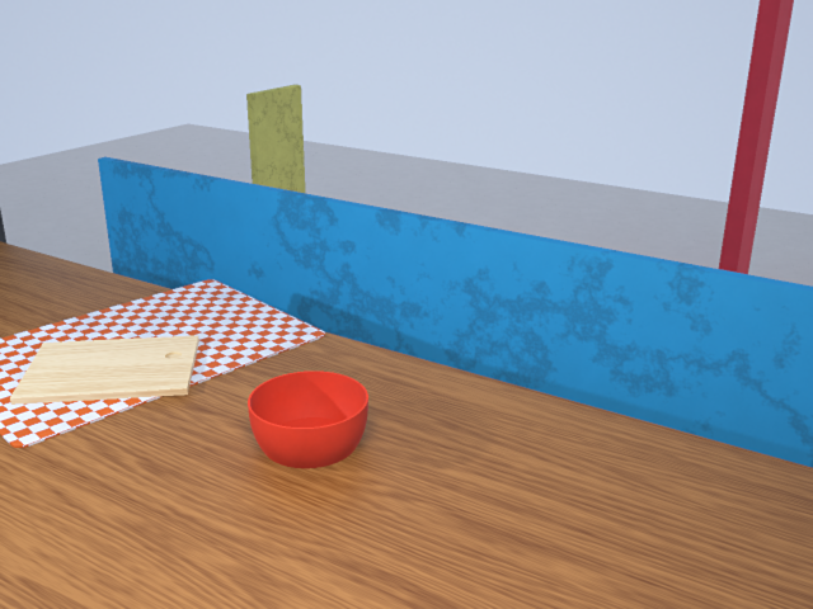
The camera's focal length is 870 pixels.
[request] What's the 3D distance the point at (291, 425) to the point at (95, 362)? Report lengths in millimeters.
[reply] 307mm.
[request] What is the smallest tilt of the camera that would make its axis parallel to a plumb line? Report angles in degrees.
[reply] 67 degrees.
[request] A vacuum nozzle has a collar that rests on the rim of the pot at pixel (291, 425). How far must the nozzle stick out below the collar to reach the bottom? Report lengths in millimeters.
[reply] 54mm.
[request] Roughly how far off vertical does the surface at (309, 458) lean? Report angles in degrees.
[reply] 19 degrees.
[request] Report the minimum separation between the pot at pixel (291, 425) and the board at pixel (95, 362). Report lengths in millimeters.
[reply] 130mm.
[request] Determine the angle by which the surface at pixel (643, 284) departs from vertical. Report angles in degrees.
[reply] 0 degrees.
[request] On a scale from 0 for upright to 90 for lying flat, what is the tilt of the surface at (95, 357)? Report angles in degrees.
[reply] 90 degrees.
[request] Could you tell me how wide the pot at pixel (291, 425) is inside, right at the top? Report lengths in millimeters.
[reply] 127mm.
